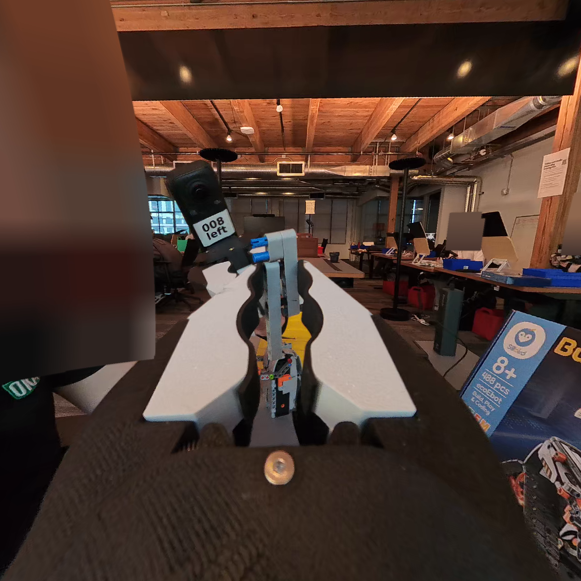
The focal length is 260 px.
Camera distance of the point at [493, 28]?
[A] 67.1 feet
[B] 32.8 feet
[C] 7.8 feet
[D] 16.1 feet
C
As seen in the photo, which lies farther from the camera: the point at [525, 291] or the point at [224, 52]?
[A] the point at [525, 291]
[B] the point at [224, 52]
B
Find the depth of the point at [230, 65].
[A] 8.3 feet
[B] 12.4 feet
A
